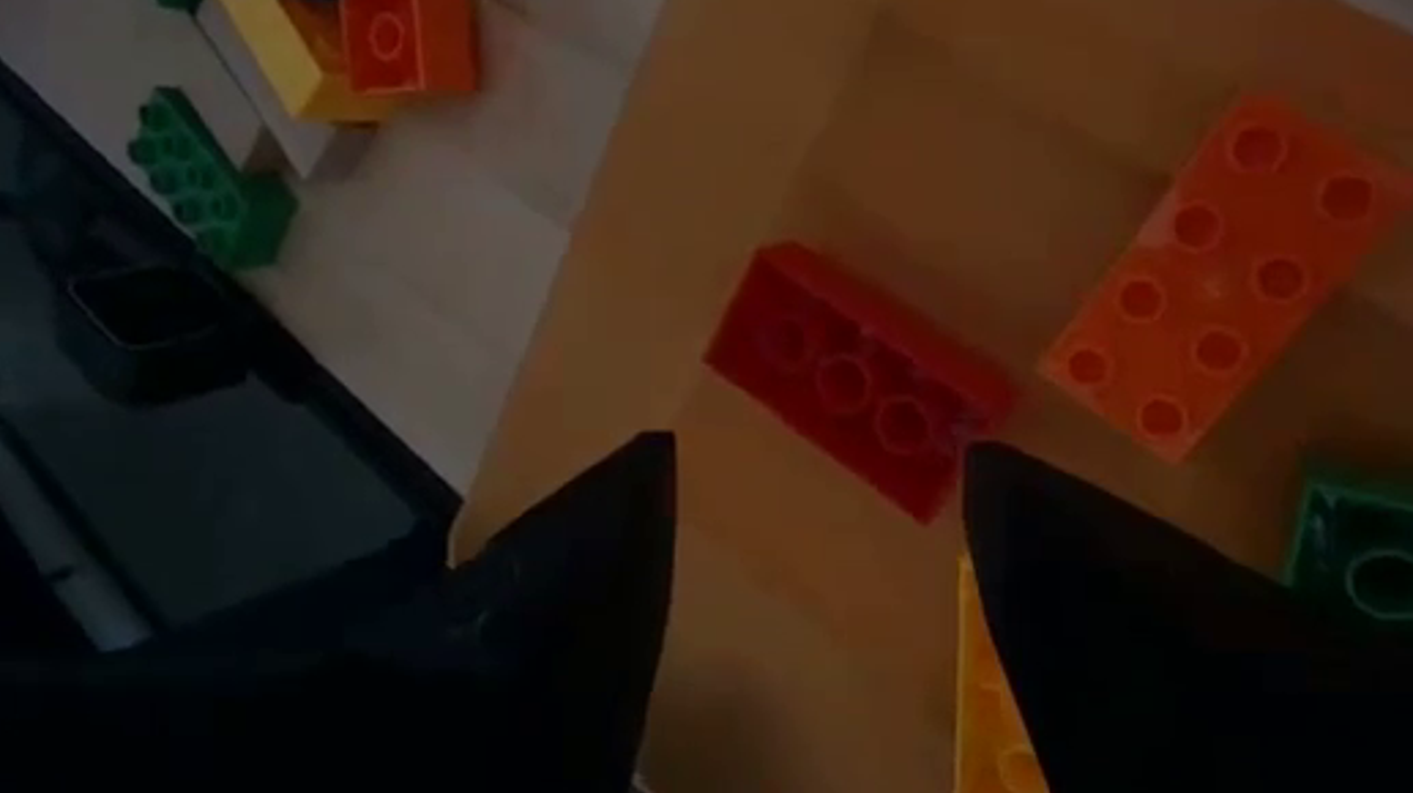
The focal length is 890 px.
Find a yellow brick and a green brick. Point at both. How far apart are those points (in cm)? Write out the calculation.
Yellow brick: at (285, 23), depth ≈ 25.5 cm
Green brick: at (230, 209), depth ≈ 30.3 cm
Difference in the image plane ≈ 6.5 cm
Depth difference = 30.3 - 25.5 = 4.8 cm
Straight-line distance = √(difference in the image plane² + depth difference²) = √(6.5² + 4.8²) = 8.1 cm
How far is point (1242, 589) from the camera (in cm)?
6.9
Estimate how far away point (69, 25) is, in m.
0.366
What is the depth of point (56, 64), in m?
0.376
